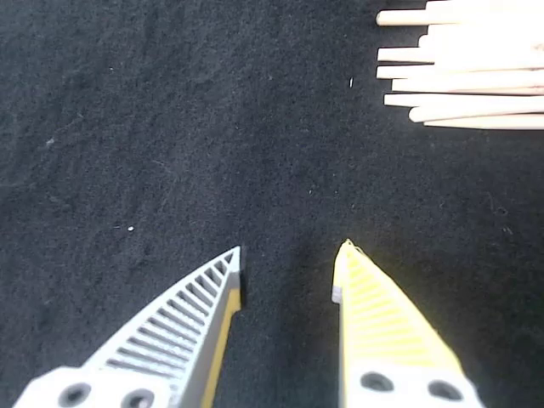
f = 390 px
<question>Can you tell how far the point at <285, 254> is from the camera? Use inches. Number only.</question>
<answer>6.0</answer>
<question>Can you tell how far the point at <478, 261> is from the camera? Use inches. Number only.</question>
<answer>5.5</answer>
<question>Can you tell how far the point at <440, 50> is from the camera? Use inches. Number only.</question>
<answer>6.1</answer>
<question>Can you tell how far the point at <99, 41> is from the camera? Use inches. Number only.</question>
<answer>7.6</answer>
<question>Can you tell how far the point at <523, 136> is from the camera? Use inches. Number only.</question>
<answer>5.8</answer>
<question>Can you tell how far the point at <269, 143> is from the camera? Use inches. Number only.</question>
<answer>6.5</answer>
